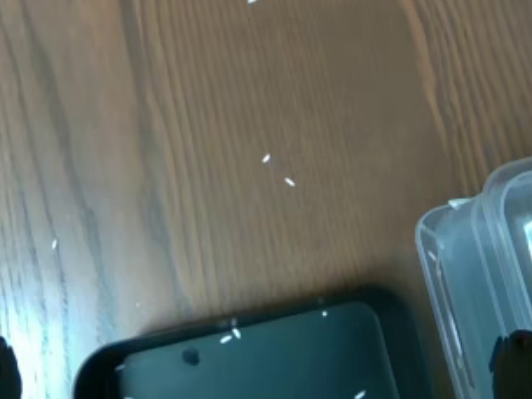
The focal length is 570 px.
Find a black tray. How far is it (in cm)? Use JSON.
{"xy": [257, 378], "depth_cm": 33.1}
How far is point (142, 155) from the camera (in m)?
0.356
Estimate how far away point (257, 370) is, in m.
0.332
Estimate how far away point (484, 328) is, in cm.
32.8
